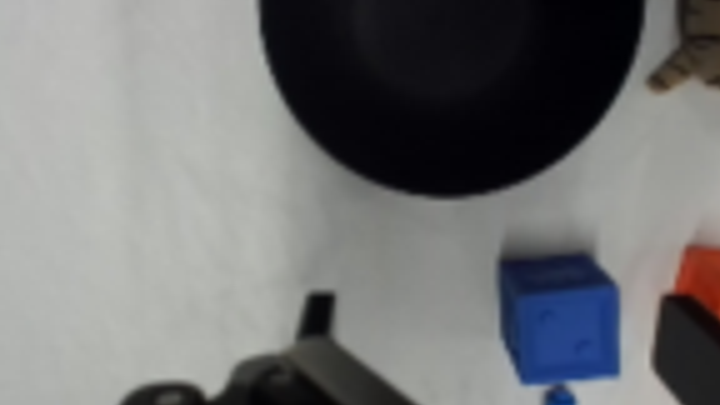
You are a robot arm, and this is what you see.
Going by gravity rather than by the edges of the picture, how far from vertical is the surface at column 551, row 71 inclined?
31°.
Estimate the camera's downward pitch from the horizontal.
76°.
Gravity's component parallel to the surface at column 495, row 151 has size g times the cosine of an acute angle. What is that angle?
22°.
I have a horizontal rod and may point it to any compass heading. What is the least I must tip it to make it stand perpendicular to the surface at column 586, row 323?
88°.
